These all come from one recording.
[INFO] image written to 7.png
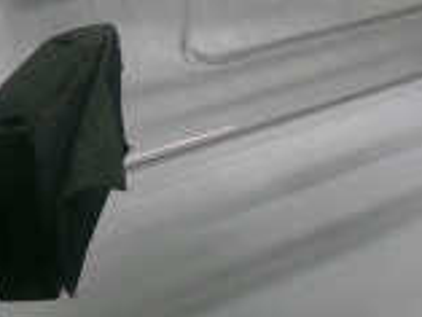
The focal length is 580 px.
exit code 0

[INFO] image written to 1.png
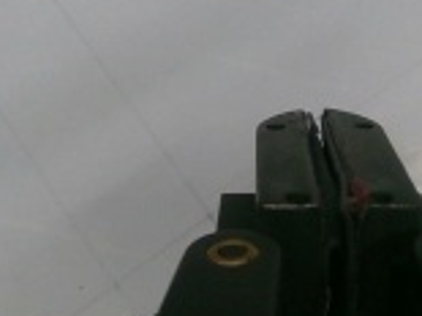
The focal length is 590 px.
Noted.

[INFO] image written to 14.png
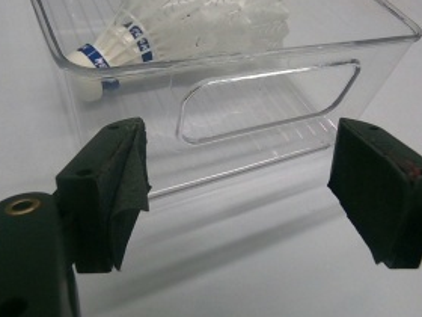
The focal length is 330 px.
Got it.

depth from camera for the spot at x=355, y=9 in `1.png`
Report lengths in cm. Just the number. 16
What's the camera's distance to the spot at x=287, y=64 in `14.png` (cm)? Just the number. 12
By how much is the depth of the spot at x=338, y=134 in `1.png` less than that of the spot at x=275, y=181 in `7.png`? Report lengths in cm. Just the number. 5
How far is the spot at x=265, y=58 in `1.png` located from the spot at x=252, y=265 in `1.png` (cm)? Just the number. 10
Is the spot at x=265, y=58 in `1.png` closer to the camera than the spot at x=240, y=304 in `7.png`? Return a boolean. False
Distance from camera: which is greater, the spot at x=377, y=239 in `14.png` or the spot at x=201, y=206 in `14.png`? spot at x=201, y=206 in `14.png`
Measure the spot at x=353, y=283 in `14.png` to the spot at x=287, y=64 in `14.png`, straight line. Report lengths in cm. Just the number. 10
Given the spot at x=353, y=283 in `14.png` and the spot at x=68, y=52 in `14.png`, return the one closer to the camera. spot at x=353, y=283 in `14.png`
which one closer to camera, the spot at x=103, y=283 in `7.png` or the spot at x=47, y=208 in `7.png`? spot at x=47, y=208 in `7.png`
